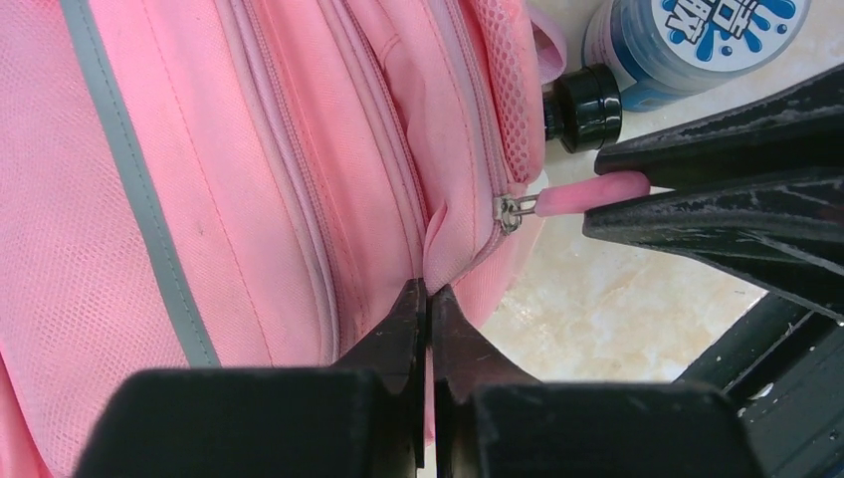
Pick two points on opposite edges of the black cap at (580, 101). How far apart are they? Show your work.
True span ≈ 3.9 cm
Edge pixels: (576, 71), (588, 151)
Span in the image = sqrt((588 - 576)^2 + (151 - 71)^2) = 81 px
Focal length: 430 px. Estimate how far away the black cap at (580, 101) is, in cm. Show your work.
Distance from the camera = focal length * true span / span in the image = 430 * 3.9 / 81 = 20.7 cm
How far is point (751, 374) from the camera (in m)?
0.250
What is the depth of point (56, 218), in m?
0.153
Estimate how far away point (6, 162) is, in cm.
15.3
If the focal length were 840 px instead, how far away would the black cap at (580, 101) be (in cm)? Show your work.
Distance from the camera = focal length * true span / span in the image = 840 * 3.9 / 81 = 40.4 cm
